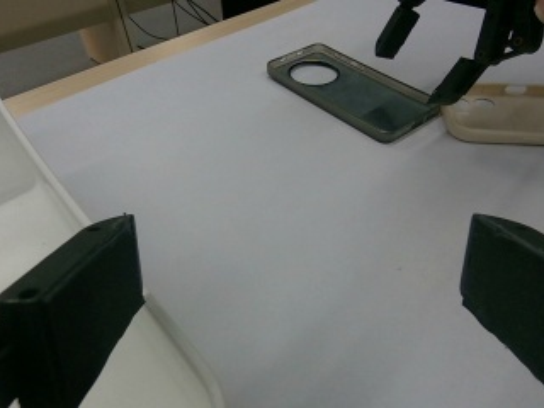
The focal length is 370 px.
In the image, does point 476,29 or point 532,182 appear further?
point 476,29

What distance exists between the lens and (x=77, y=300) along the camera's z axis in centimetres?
6.7

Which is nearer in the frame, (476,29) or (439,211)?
(439,211)

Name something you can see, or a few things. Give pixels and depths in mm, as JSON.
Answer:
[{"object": "grey case", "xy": [354, 90], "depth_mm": 360}]

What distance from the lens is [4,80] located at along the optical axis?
76.41 inches

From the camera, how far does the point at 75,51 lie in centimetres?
214.3

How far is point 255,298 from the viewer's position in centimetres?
20.5

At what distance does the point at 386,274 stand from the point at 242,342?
0.299ft

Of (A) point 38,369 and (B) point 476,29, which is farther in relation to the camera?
(B) point 476,29

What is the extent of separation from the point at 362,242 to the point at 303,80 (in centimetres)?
21.6

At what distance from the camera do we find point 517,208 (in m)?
0.249

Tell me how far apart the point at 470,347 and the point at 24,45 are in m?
1.759

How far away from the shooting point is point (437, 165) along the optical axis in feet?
0.925

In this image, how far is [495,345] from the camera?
0.600 feet

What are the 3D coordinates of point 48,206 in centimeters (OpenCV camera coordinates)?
(-16.1, 0.2, 26.4)

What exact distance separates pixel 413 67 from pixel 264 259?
0.967ft

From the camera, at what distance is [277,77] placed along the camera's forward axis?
38.0cm

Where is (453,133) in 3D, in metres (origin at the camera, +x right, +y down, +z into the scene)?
(0.151, -0.059, 0.307)
